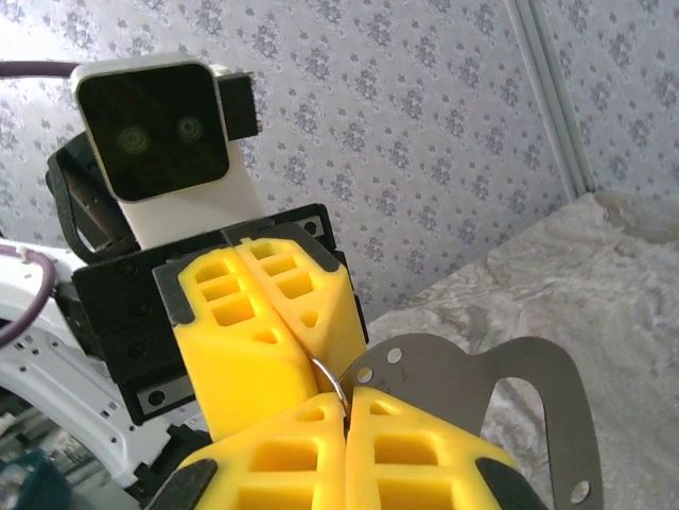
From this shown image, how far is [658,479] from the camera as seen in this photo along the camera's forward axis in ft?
1.074

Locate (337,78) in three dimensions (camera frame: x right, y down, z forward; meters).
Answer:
(-0.005, -0.291, 0.678)

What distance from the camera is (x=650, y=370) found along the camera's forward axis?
0.408 meters

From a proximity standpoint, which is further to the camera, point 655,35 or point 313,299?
point 655,35

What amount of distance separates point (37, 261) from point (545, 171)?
2.668ft

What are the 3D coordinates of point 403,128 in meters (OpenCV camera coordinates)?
(0.109, -0.222, 0.722)

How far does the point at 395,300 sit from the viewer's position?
806 millimetres

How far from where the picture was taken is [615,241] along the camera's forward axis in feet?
1.982

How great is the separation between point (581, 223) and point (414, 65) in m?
0.387

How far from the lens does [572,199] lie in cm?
82.3

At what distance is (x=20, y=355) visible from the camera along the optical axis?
394 millimetres

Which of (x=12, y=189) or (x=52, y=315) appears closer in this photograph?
(x=52, y=315)

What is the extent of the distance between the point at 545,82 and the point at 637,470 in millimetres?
638

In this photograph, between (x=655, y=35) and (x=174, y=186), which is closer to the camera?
(x=174, y=186)

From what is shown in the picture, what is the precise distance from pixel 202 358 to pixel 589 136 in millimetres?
832

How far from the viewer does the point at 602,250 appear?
0.602m

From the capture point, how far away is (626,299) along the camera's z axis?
1.645 ft
